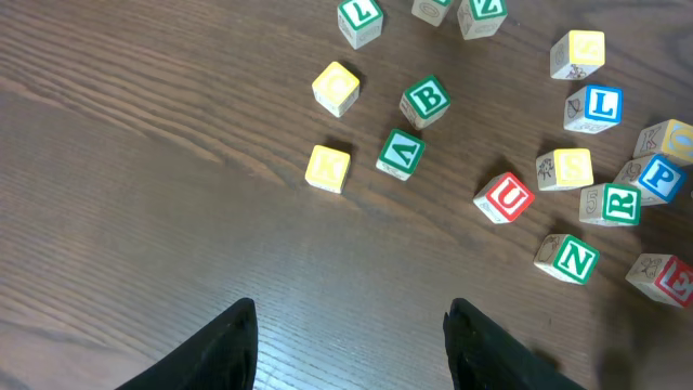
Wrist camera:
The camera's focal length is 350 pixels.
### Is the tool tip closer to the blue-lettered block @ (596, 103) or the cube @ (564, 166)?
The cube

